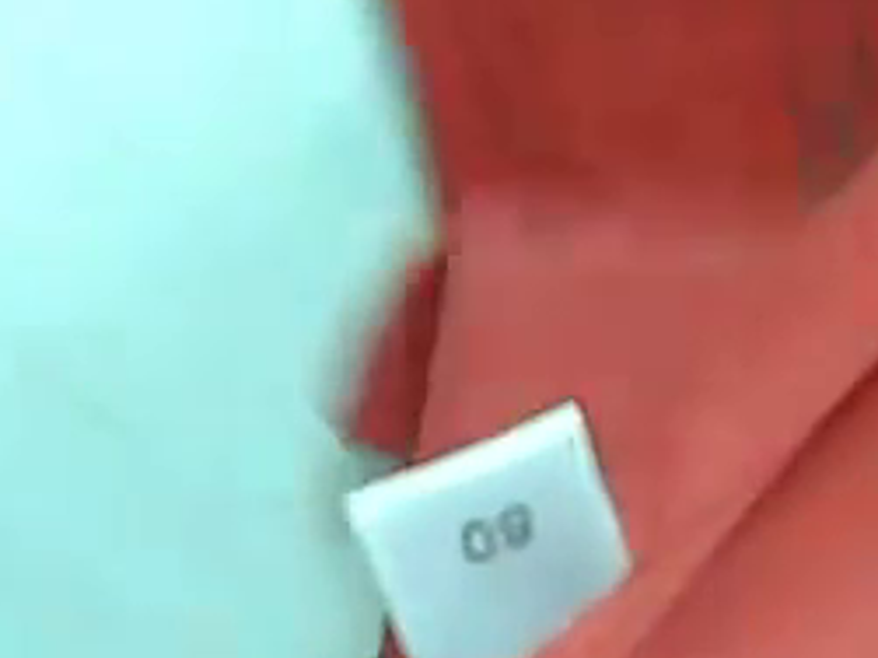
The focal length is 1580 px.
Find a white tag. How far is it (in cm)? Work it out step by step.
Location: (491, 544)
Opposite edges: (458, 450), (541, 647)
Span in pixels = √((541 − 458)² + (647 − 450)²) = 214 px
Actual span ≈ 1.7 cm
Depth = focal length × actual span / span in pixels = 1580 × 1.7 / 214 = 12.6 cm
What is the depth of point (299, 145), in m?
0.23
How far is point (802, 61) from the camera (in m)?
0.21
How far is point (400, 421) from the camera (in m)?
0.23
